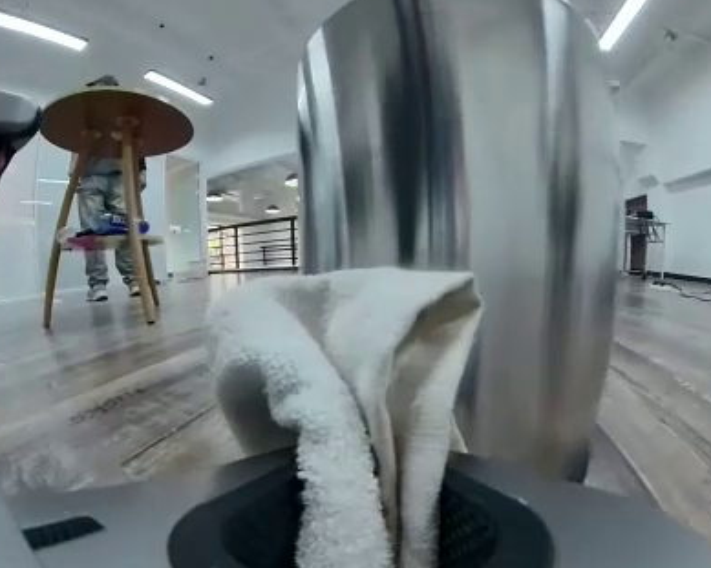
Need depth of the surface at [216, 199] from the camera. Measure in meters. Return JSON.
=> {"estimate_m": 5.690}
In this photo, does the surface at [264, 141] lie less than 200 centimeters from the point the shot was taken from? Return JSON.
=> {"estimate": false}
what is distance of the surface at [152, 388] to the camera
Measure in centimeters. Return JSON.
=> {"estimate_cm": 30.2}
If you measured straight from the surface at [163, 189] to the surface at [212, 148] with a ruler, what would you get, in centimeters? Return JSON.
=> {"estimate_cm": 143.1}
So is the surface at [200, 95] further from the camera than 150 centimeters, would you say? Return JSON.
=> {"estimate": true}
